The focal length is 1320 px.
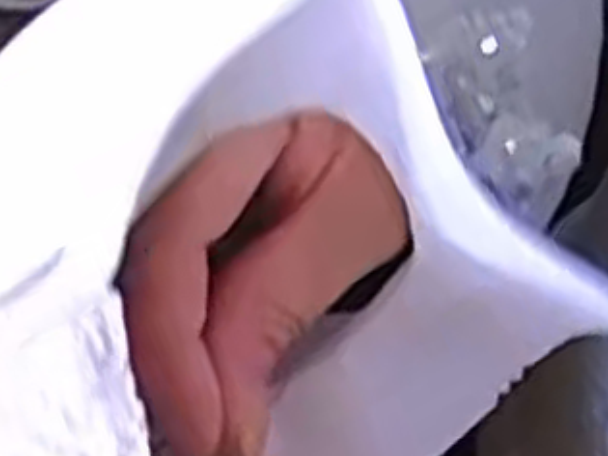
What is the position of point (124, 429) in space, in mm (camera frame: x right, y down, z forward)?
(-30, 33, 217)

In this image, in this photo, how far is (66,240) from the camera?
0.221m

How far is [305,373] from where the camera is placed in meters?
0.269

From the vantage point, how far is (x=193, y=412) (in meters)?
0.243

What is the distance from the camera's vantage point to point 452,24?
0.783ft

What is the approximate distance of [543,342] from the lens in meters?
0.279

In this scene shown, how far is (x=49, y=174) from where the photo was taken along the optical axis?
0.230m

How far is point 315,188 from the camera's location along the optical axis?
0.831 ft

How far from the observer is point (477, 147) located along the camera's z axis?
0.811 ft

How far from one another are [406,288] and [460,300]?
1.2 cm

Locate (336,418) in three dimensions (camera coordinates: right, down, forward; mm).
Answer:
(7, 40, 273)

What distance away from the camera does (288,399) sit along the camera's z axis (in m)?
0.269

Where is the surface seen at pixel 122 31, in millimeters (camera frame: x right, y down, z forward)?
(-31, -33, 227)

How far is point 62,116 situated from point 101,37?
15 millimetres
